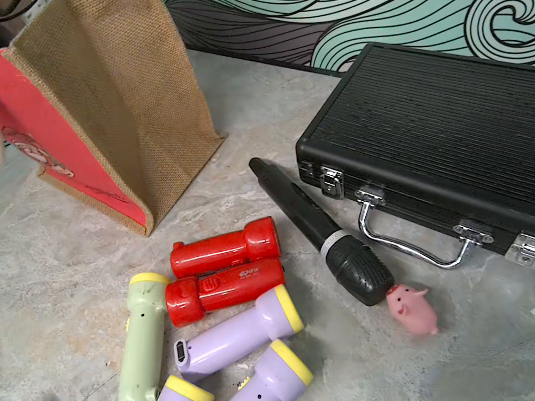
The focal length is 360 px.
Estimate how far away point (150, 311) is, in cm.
36.8
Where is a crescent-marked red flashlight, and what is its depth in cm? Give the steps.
Location: (213, 292)
Opposite edges: (167, 308), (281, 265)
Size in the image = √((281 − 167)² + (308 − 265)²) = 122 px
Actual size ≈ 12.2 cm
Depth = focal length × actual size / size in the image = 360 × 12.2 / 122 = 36.0 cm
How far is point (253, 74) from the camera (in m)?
0.604
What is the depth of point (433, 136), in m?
0.376
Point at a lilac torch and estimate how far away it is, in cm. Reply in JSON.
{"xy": [280, 380], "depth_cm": 30.2}
